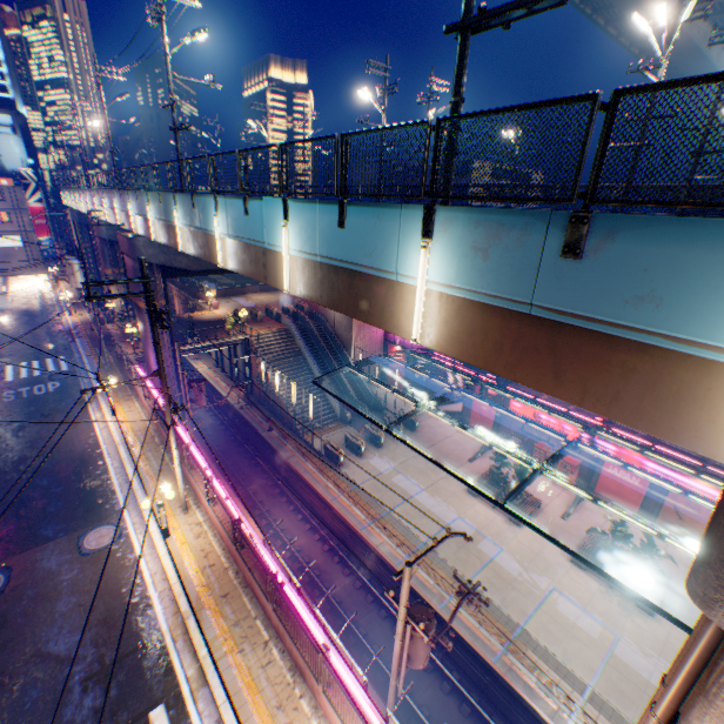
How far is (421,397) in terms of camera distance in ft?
114

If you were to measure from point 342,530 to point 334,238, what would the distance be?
19.8 m

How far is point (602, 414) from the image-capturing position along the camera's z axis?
16.7 ft

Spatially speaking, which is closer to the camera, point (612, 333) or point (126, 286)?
point (612, 333)

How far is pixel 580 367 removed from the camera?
5.17 metres

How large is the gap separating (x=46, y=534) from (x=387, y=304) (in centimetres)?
1595

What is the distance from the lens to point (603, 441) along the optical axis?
81.7 ft

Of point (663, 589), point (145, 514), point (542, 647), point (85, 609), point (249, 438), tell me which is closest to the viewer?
point (85, 609)

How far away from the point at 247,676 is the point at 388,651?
9913 mm

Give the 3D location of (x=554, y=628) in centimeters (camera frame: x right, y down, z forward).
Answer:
(898, 1241, 1756)

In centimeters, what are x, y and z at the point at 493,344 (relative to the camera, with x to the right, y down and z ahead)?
(215, -29, 614)

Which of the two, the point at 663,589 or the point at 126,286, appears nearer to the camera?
the point at 663,589

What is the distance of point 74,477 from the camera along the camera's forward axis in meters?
17.1

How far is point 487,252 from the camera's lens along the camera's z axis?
5.83 metres

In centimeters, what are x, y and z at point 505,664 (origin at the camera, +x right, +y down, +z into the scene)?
(617, 1293, 1611)

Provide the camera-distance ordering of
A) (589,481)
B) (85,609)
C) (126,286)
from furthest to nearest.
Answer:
(126,286) > (589,481) > (85,609)

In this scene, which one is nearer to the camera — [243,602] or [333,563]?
[243,602]

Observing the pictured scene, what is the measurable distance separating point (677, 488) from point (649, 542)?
13.6ft

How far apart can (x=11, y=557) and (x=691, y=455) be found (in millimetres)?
31279

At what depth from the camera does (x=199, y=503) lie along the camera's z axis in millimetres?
15688

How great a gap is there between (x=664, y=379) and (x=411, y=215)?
459 cm

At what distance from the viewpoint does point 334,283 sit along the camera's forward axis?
9.16m

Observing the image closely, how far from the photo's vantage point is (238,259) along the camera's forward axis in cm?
1326
